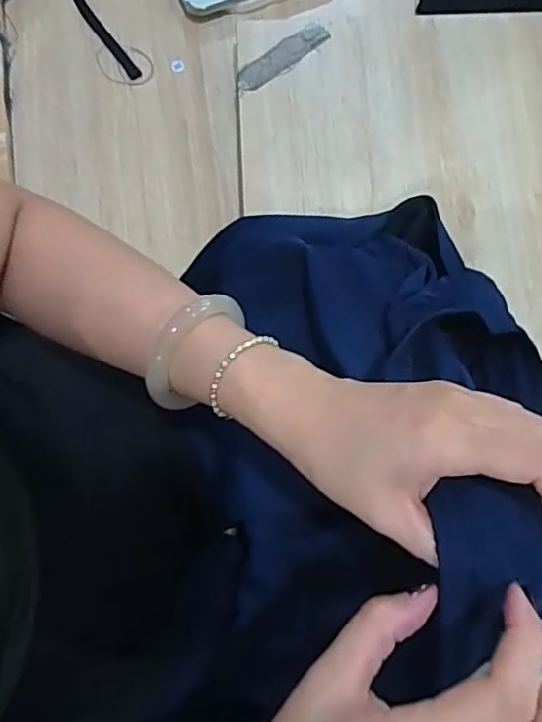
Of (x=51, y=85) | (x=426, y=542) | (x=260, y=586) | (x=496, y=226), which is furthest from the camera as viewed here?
(x=51, y=85)

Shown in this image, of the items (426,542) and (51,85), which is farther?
(51,85)

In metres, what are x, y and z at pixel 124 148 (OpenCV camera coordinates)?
(-0.135, -0.202, 0.548)

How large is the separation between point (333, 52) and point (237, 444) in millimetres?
362

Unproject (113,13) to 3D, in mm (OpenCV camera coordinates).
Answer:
(-157, -353, 577)

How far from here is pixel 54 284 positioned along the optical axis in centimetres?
33.4

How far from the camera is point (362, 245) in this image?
0.46 meters

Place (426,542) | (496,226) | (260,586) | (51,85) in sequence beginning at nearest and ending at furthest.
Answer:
(426,542) < (260,586) < (496,226) < (51,85)

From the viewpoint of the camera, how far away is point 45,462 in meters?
0.44

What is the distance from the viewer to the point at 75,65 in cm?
56.0

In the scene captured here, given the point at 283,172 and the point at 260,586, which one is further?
the point at 283,172

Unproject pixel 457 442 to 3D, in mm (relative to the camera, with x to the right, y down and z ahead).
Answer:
(75, 31, 230)

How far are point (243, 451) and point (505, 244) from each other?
0.28 meters

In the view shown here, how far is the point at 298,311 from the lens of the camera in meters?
0.43

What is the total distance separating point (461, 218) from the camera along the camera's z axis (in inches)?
19.13

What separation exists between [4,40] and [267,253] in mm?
359

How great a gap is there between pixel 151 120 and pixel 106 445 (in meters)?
0.31

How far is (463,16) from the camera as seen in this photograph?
0.52 meters

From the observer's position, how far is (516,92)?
49.6cm

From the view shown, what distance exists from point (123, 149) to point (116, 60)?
9.9 centimetres

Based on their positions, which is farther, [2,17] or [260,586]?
[2,17]

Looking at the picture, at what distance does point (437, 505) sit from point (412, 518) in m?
0.01

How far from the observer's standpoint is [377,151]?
500 millimetres
